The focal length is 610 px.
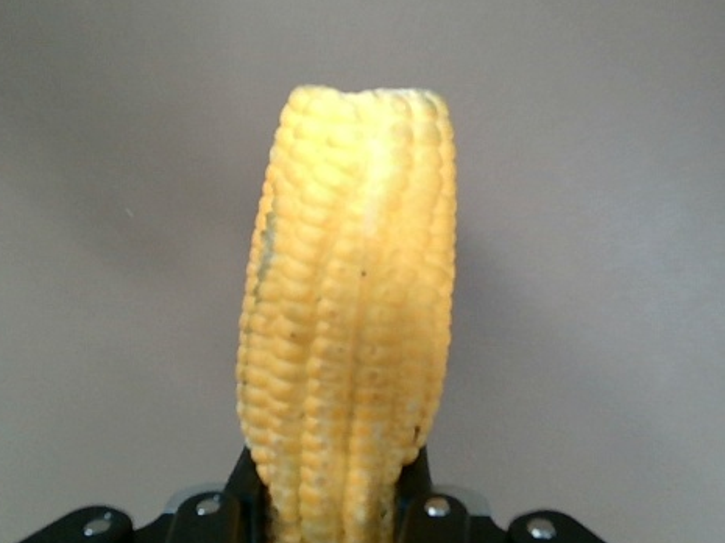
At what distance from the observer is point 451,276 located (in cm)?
13.9

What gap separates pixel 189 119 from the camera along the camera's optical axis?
285mm

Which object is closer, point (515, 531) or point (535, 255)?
point (515, 531)

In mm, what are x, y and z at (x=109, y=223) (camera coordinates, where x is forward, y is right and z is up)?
(303, -126, 24)

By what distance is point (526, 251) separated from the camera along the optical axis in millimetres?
316

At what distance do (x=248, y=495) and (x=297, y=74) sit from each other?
205mm

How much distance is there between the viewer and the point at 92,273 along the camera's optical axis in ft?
1.028

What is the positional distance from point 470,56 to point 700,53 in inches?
4.44

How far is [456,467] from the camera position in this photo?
36.8 cm

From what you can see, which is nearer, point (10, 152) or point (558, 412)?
point (10, 152)

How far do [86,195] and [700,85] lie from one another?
0.307m

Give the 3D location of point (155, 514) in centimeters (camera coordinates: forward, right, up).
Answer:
(37.3, -12.5, -14.6)

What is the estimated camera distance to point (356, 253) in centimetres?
13.2

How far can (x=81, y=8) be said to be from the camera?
266 mm

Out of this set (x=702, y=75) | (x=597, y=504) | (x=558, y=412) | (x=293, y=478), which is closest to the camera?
(x=293, y=478)

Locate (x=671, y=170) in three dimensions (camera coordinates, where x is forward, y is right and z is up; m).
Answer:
(0.302, 0.159, 0.052)

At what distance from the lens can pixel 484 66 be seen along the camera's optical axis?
0.280m

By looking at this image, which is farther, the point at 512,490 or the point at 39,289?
the point at 512,490

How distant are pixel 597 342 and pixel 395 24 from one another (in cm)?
20.5

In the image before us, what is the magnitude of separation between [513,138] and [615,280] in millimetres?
99

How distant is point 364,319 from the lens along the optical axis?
13.3 centimetres

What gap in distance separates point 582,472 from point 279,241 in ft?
1.015

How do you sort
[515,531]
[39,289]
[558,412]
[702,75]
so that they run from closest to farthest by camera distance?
1. [515,531]
2. [702,75]
3. [39,289]
4. [558,412]
